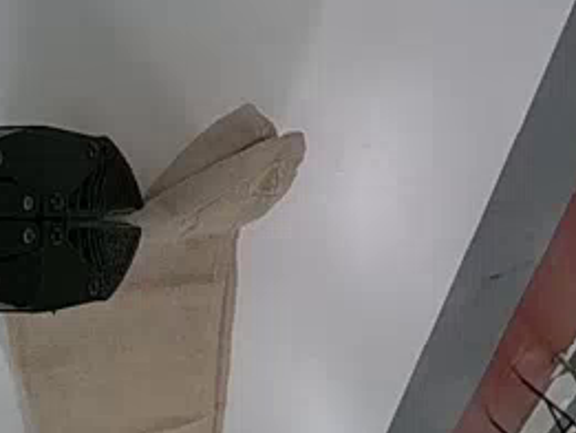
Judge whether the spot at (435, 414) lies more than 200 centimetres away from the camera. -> yes
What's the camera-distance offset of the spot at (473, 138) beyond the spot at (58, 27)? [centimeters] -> about 17 centimetres
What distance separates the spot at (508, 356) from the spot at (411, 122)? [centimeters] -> about 300 centimetres
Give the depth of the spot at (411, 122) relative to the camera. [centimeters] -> about 39 centimetres
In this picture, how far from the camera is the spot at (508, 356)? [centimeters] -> about 293 centimetres
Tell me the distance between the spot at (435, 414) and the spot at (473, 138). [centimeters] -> about 297 centimetres
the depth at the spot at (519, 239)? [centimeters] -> about 218 centimetres
